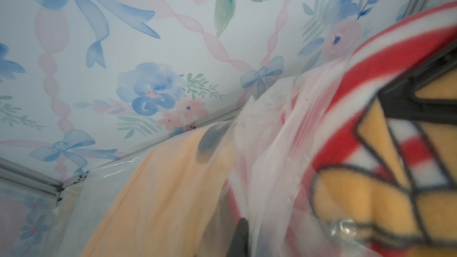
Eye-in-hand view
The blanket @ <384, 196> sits 9.6 centimeters from the gripper's fingertips.
